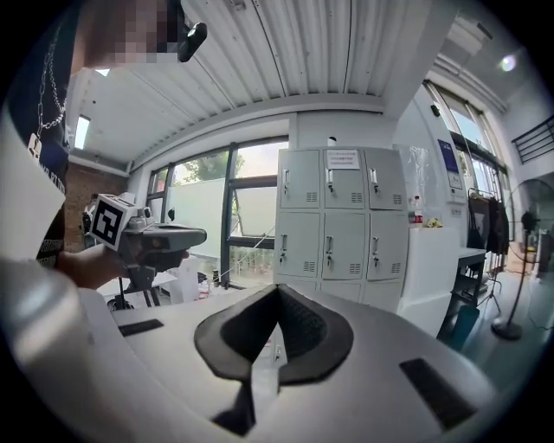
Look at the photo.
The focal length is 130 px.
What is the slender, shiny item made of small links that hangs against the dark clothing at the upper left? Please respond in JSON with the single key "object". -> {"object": "chain"}
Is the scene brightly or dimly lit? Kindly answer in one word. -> Brightly
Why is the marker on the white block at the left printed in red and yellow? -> It is actually black and white.
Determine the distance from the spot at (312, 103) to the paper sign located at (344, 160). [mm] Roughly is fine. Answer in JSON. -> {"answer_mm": 1073}
